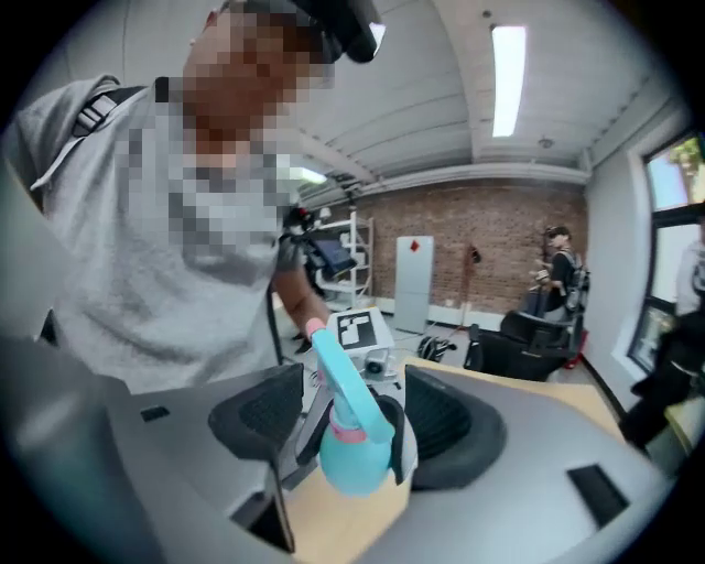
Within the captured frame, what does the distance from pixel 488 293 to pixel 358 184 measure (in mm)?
3112

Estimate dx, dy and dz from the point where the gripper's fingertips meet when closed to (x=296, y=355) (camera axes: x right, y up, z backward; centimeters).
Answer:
(-75.7, -92.7, -206.9)

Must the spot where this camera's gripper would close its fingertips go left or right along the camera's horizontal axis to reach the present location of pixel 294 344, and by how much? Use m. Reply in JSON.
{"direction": "left", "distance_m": 0.871}

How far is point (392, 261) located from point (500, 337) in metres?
2.780

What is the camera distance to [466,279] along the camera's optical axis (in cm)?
252.0

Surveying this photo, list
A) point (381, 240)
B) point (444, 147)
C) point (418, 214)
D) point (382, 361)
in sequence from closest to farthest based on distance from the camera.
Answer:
point (382, 361) → point (444, 147) → point (418, 214) → point (381, 240)

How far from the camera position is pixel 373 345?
0.620 feet

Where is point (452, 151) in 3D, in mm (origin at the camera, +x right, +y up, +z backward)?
(1571, 2093, -1942)

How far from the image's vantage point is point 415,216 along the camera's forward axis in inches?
112.71

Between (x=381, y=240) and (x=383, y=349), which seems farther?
(x=381, y=240)

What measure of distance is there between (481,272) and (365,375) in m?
3.076

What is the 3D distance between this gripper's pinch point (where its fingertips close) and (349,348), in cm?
8.8

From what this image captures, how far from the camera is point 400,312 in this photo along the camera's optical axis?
270.2cm

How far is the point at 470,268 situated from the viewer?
92.61 inches

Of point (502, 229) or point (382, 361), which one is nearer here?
point (382, 361)

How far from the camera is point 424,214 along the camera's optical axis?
276.0 cm

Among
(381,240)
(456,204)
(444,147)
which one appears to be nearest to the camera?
(444,147)

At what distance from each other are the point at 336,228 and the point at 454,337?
3.101 meters

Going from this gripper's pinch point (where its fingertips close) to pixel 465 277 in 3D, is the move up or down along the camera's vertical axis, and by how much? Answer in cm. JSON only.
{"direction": "up", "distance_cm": 19.7}

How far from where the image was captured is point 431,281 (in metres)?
2.463

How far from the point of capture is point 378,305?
3600 mm

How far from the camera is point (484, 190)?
2.075 metres

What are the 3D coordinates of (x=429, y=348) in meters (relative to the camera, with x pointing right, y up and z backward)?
(0.870, -0.709, -1.703)

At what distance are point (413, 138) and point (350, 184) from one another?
157.7 centimetres

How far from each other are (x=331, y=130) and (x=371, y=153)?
85.2 centimetres

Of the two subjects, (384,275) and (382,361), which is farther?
(384,275)

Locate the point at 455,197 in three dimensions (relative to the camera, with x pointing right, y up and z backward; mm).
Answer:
(1778, 1501, -2382)
